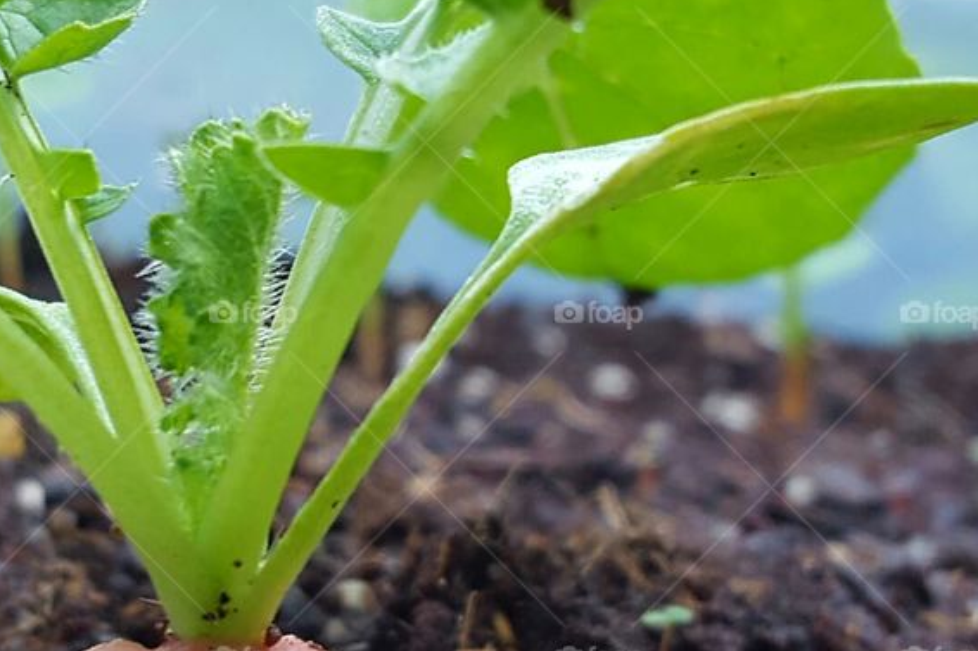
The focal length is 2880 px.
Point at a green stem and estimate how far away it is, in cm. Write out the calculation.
Pixel: (349, 296)
Opposite edges: (211, 631), (526, 7)
Apparent size = √((526 - 211)² + (631 - 7)²) = 699 px
Actual size ≈ 4.8 cm
Depth = focal length · actual size / apparent size = 2880 · 4.8 / 699 = 19.8 cm
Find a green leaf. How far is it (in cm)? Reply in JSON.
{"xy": [690, 76], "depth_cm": 22.8}
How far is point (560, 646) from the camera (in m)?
0.25
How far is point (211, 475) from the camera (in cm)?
19.9
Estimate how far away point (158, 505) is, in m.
0.20
